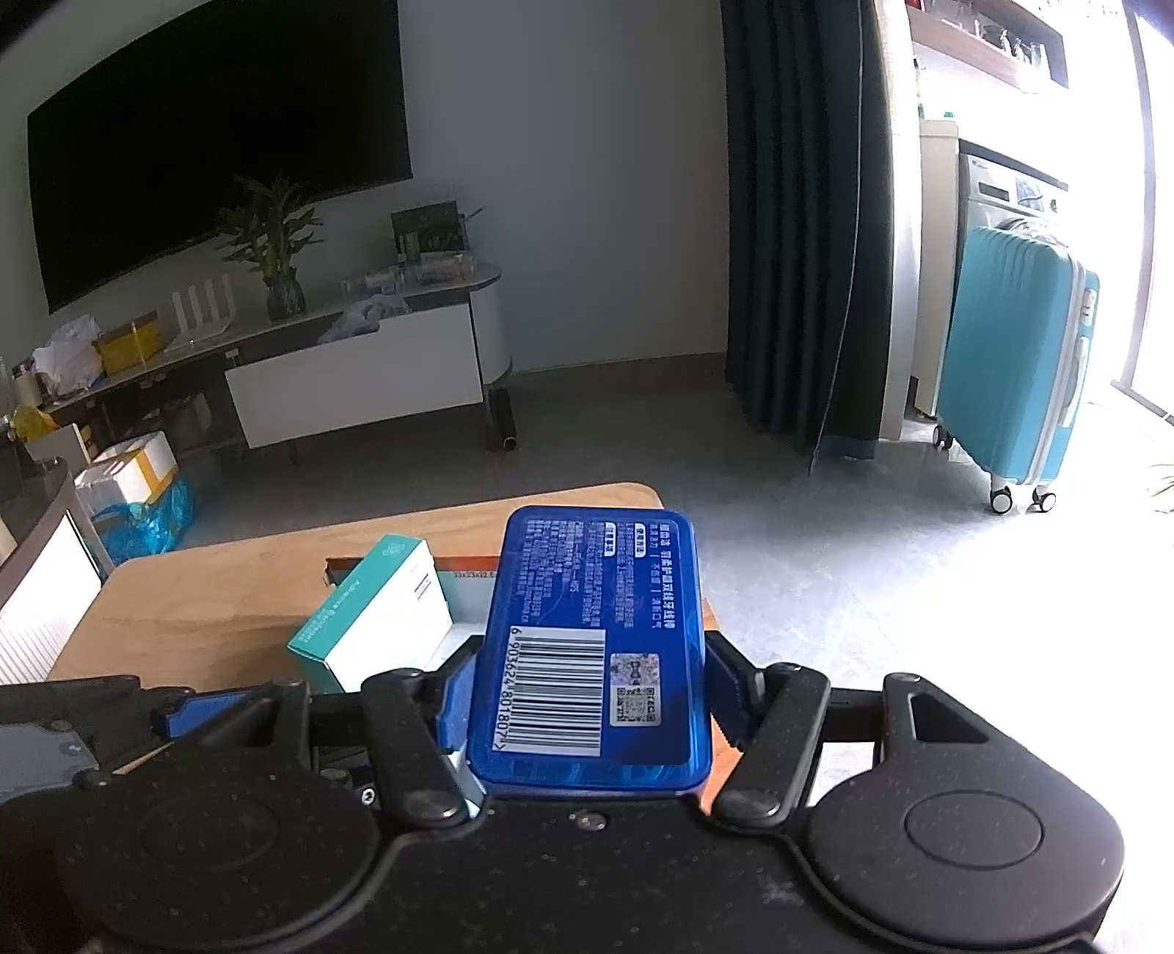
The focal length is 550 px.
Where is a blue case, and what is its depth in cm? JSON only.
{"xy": [588, 687], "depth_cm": 11.1}
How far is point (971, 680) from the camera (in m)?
0.66
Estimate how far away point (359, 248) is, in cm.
127.5
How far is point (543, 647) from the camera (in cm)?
11.8
